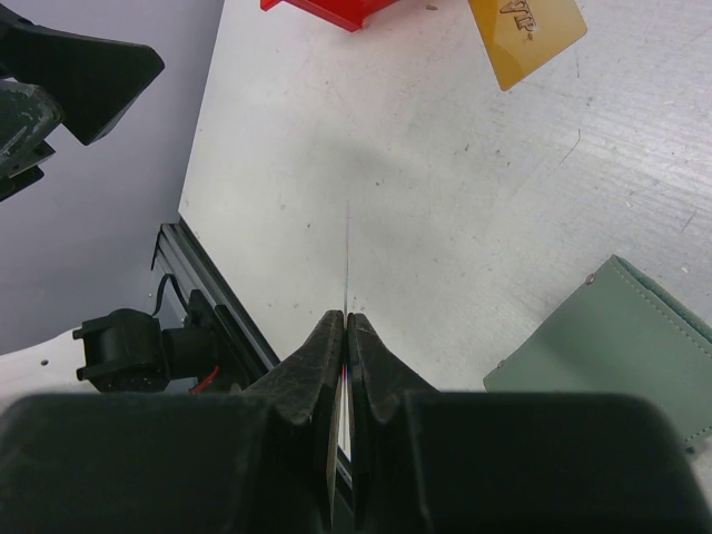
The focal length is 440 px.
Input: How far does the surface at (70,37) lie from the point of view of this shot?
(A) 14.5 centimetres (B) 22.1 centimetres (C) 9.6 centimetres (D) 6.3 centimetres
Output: B
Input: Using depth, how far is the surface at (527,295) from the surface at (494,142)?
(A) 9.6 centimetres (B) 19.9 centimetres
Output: A
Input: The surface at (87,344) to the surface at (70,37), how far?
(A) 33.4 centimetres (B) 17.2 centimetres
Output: A
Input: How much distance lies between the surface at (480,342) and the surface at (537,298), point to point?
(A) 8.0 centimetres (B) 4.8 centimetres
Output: B
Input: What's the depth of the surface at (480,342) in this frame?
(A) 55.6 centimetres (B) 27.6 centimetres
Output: B
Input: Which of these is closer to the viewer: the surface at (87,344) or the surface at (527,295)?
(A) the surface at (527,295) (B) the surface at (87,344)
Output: A
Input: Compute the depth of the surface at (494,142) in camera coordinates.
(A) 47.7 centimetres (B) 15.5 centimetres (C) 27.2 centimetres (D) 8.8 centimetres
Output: C
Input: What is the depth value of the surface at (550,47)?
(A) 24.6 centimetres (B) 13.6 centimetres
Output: A
